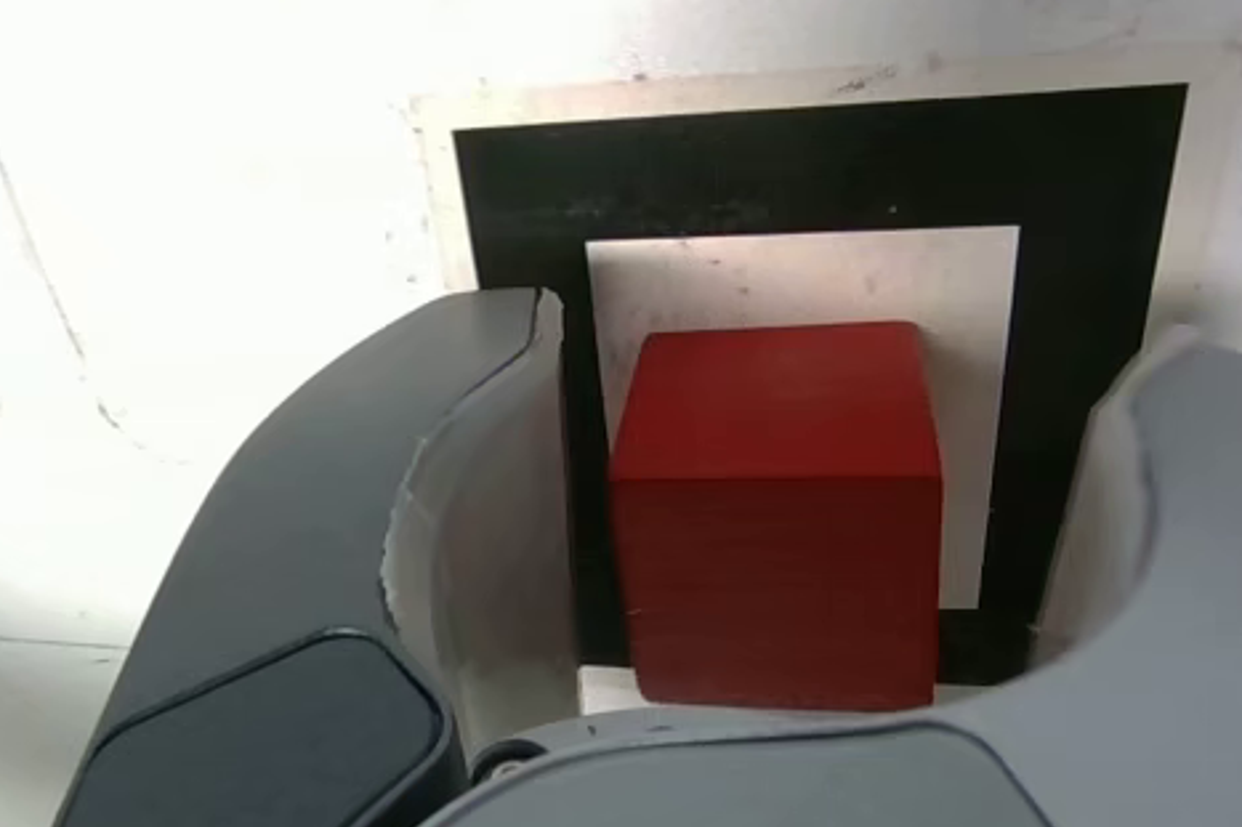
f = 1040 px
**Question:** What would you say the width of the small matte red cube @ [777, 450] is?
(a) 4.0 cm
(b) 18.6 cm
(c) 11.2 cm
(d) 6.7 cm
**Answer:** (a) 4.0 cm

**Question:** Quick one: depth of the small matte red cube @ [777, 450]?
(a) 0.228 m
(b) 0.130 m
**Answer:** (b) 0.130 m

